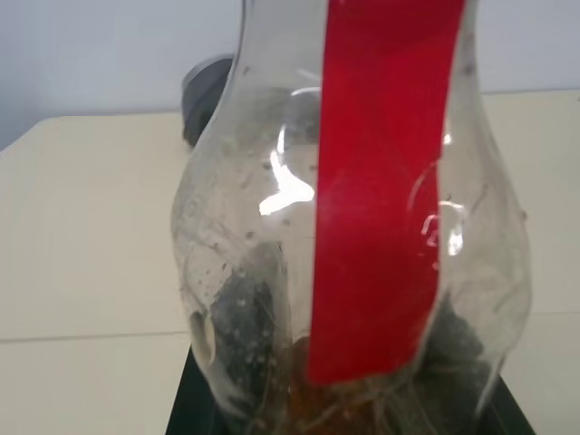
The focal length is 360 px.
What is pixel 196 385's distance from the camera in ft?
0.213

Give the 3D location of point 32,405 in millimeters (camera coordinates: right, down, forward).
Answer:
(-136, 98, 189)

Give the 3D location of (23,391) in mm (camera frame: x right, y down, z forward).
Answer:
(-146, 94, 196)

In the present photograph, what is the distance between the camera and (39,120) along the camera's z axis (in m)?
0.524

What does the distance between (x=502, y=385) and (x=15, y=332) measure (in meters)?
0.271

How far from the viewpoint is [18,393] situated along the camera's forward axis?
195mm

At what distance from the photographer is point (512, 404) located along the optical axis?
69 millimetres

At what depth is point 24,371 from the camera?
0.206 m

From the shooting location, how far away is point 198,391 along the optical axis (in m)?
0.064

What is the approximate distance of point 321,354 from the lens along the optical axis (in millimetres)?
84

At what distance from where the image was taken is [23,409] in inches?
7.37

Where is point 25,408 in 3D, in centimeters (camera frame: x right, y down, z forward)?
(-13.9, 9.9, 18.8)

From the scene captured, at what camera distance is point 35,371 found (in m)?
0.206
